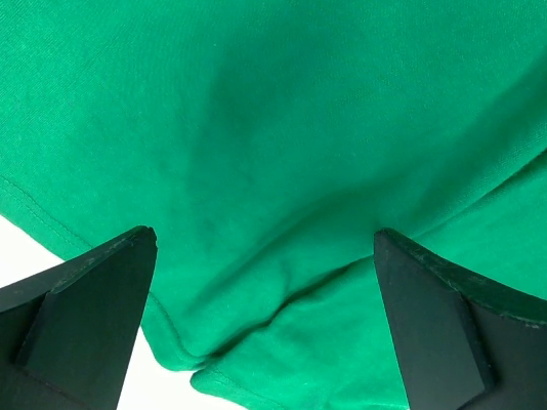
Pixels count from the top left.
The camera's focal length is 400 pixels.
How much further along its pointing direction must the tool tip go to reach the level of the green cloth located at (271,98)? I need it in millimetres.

41 mm

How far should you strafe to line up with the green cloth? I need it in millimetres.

right: 3 mm

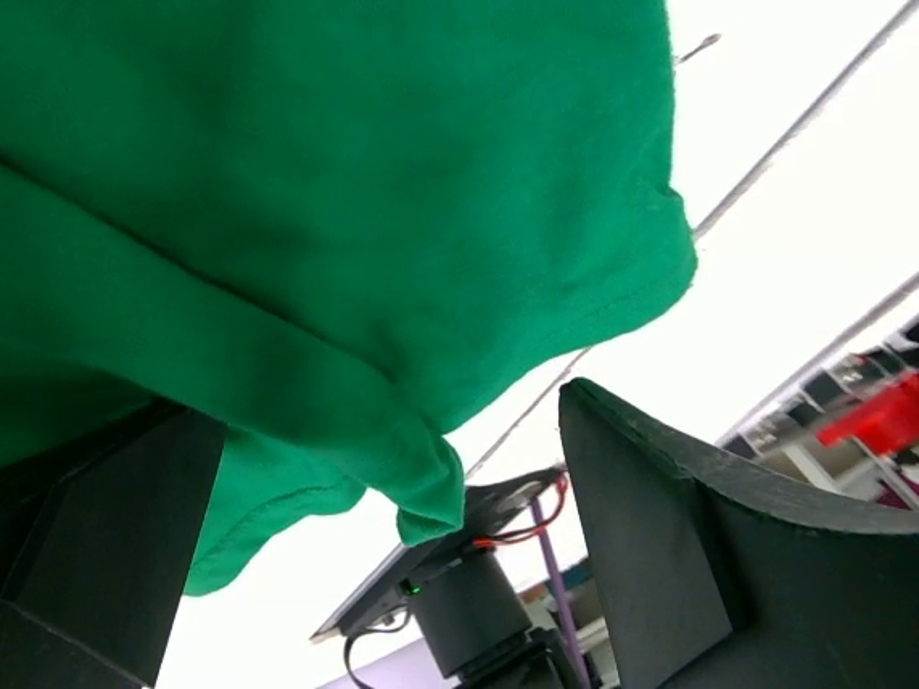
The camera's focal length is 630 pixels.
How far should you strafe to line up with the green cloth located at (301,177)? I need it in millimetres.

left: 11 mm

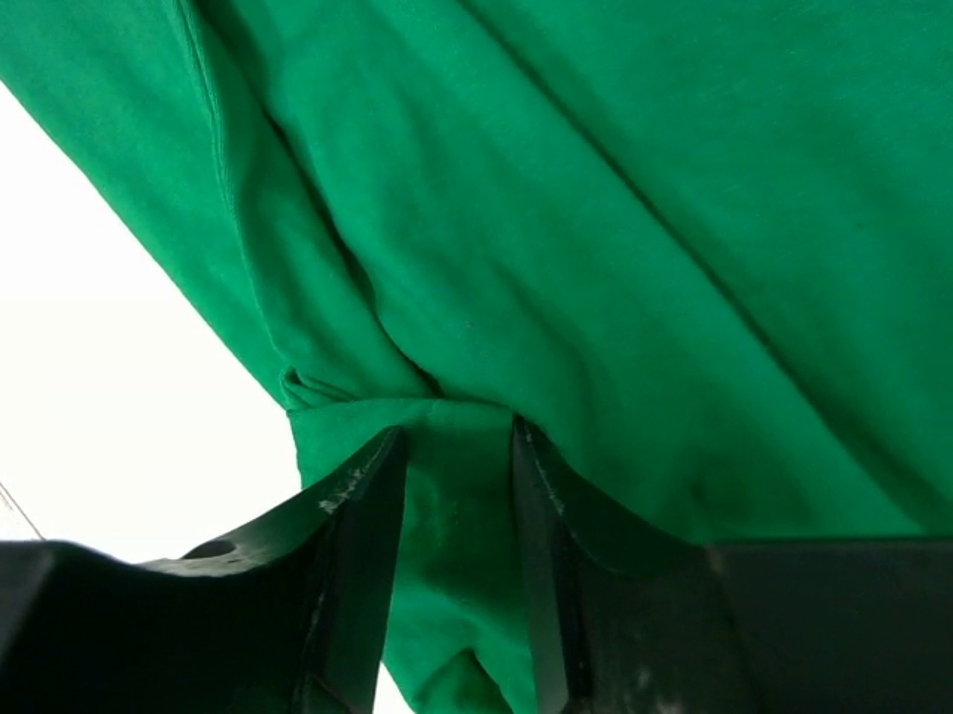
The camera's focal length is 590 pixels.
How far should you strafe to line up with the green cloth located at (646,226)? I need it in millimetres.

right: 41 mm

